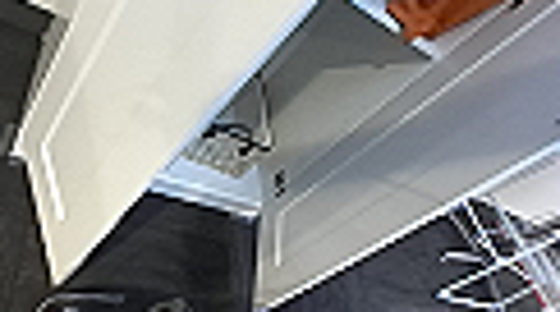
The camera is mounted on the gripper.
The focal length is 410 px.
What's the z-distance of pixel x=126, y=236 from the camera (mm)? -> 1100 millimeters.
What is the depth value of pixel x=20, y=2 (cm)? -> 119.3 centimeters.
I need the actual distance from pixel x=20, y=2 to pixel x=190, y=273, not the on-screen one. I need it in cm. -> 98.7 centimeters.
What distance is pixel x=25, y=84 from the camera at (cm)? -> 113.8 centimeters.
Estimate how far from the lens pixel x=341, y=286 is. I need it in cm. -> 156.4 centimeters.
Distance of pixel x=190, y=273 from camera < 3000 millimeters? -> Yes.
